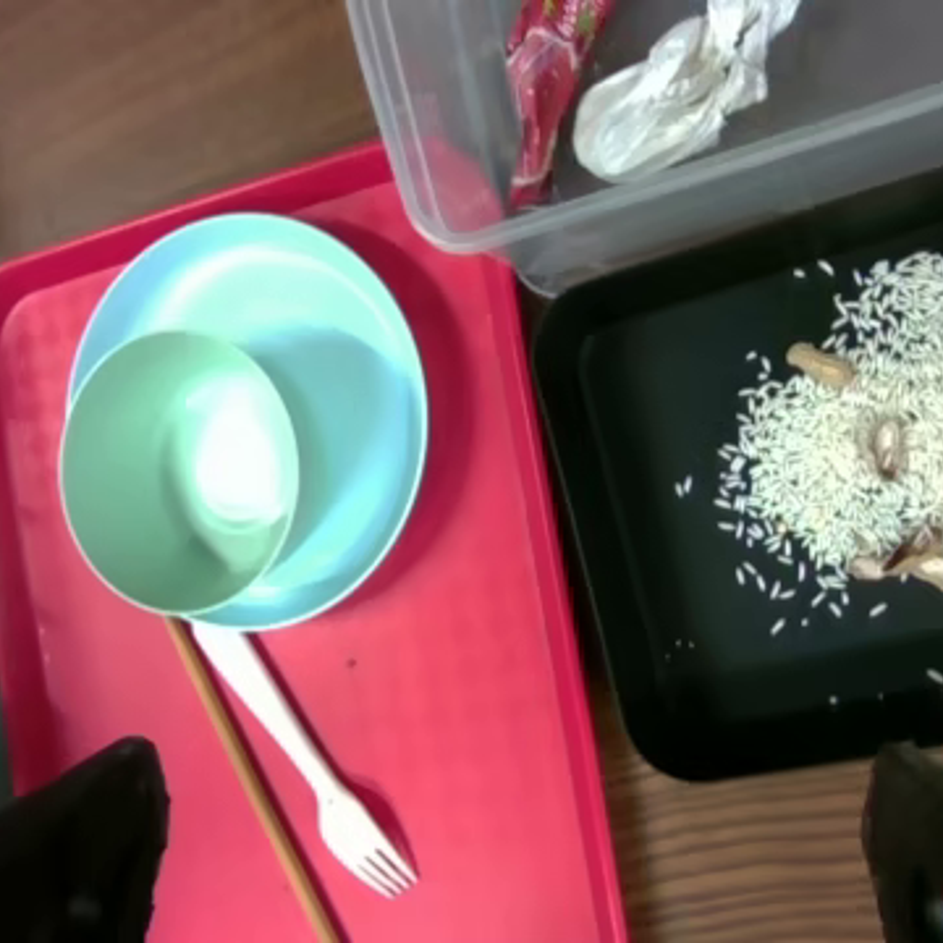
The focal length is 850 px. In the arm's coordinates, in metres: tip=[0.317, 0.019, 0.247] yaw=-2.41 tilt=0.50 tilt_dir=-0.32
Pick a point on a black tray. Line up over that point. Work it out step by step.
Black tray: pixel (745, 698)
Spot straight below the gripper: (682, 561)
Error right in the image ≈ 0.025 m
Error up in the image ≈ -0.053 m
Image right, in the arm's axes = (cos(yaw), sin(yaw)) = (cos(-2.41), sin(-2.41)) = (-0.744, -0.668)
Image up, in the arm's axes = (-sin(yaw), cos(yaw)) = (0.668, -0.744)
Move = error right * image right + error up * image up = 0.025 * (-0.744, -0.668) + (-0.053) * (0.668, -0.744) = (-0.054, 0.023) m
Goal = tip + move = (0.317, 0.019) + (-0.054, 0.023) = (0.263, 0.042) m
Distance to move = sqrt((-0.054)^2 + 0.023^2) = 0.059 m
Lined up already (within 0.02 m)? 0.059 >= 0.02, so no
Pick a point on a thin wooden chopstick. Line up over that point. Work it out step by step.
Thin wooden chopstick: pixel (263, 802)
Spot straight below the gripper: (682, 561)
Error right in the image ≈ -0.190 m
Error up in the image ≈ -0.119 m
Image right, in the arm's axes = (cos(yaw), sin(yaw)) = (cos(-2.41), sin(-2.41)) = (-0.744, -0.668)
Image up, in the arm's axes = (-sin(yaw), cos(yaw)) = (0.668, -0.744)
Move = error right * image right + error up * image up = -0.190 * (-0.744, -0.668) + (-0.119) * (0.668, -0.744) = (0.062, 0.215) m
Goal = tip + move = (0.317, 0.019) + (0.062, 0.215) = (0.379, 0.234) m
Distance to move = sqrt(0.062^2 + 0.215^2) = 0.224 m
Lined up already (within 0.02 m)? 0.224 >= 0.02, so no
